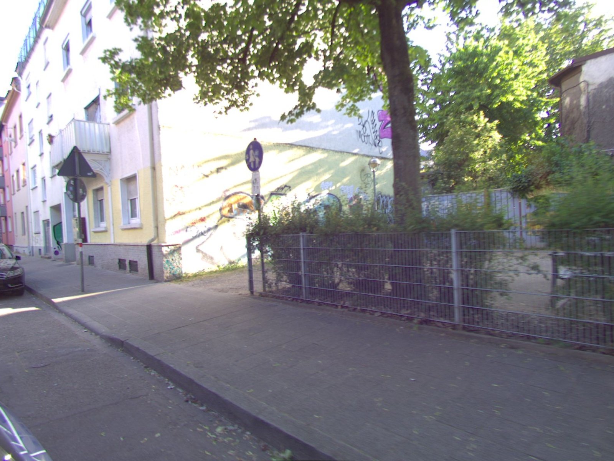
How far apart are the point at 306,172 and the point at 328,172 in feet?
3.70

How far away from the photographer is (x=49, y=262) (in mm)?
19723

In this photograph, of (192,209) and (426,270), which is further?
(192,209)

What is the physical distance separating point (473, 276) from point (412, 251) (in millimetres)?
828

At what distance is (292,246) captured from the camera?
6.32m

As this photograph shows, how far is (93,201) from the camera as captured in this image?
14988mm

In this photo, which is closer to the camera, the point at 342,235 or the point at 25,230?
the point at 342,235

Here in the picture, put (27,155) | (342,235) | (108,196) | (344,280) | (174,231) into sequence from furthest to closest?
(27,155) > (108,196) > (174,231) > (344,280) > (342,235)

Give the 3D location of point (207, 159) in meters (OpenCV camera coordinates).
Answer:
(-2.81, -1.95, 10.81)

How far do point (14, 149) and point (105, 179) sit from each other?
23.5 meters

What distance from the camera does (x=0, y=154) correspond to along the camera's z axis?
119ft

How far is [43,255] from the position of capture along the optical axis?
75.1ft

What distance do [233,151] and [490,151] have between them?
16.5 metres

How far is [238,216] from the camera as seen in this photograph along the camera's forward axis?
11.5 metres

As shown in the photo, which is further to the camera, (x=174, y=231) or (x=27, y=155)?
(x=27, y=155)

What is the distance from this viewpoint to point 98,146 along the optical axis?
12.8 meters

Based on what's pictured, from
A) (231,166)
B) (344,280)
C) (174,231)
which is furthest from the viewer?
(231,166)

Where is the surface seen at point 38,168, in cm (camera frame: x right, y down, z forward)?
(-1589, -358, 2280)

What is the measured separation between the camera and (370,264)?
5.21 meters

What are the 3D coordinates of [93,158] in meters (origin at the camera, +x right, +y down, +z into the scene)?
(-7.08, -2.32, 12.80)

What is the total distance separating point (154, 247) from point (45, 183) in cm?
1564

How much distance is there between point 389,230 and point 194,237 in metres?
6.92

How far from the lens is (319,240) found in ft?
21.9
